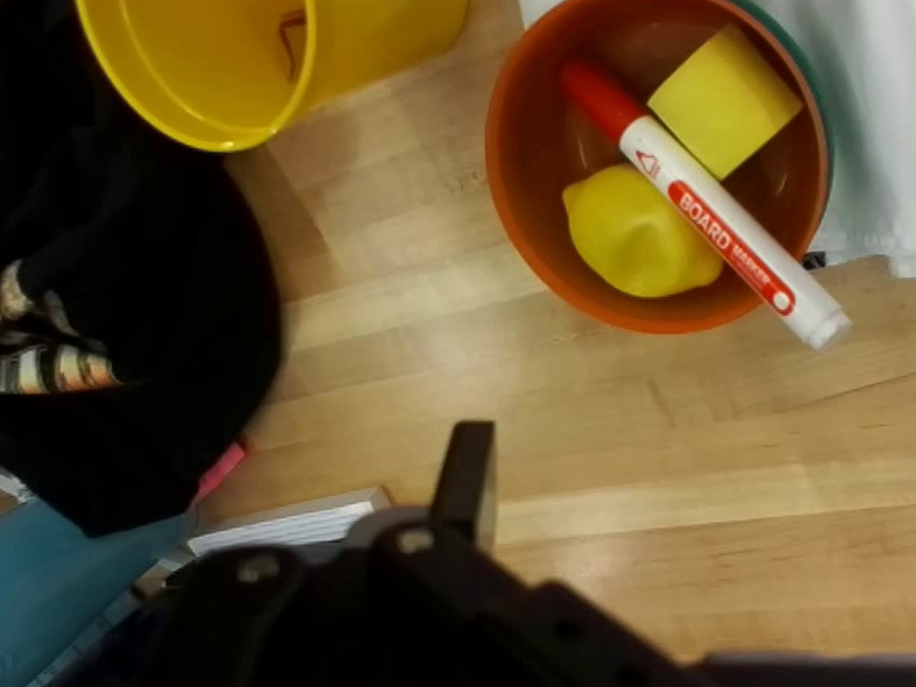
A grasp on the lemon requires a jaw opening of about 56 mm.
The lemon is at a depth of 298 mm.
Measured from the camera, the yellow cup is 280 mm away.
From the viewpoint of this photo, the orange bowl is 319 mm away.
